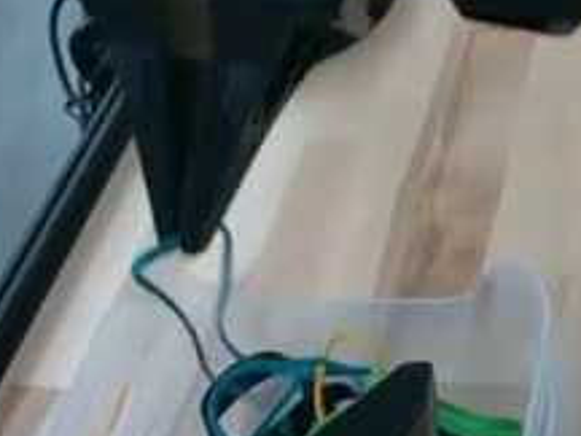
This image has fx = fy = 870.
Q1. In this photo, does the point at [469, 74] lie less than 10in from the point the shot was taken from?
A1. nope

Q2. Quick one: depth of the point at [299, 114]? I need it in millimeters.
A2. 545mm

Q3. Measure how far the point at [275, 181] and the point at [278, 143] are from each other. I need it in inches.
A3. 1.2in

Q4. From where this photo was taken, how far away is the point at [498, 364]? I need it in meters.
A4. 0.372m

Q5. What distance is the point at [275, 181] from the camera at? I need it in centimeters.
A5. 51.7cm

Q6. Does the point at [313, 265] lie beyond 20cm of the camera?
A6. yep

